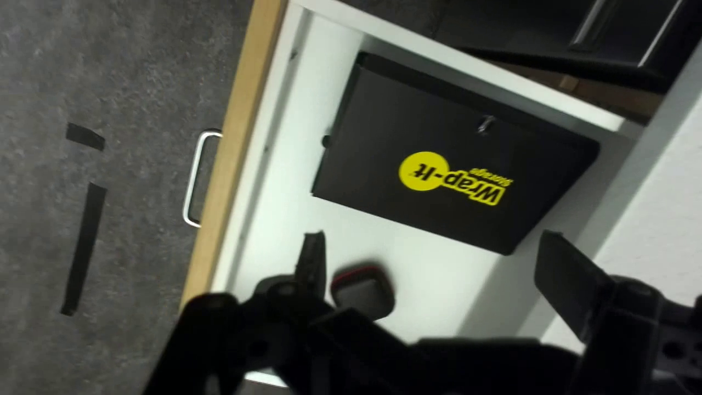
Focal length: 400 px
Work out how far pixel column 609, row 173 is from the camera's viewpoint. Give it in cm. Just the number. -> 38.8
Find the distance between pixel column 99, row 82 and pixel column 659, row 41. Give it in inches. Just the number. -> 47.1
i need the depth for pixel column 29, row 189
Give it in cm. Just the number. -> 116.5
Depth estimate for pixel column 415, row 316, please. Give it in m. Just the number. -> 0.540
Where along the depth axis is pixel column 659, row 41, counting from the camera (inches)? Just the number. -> 12.7
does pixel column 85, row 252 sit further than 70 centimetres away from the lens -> Yep.
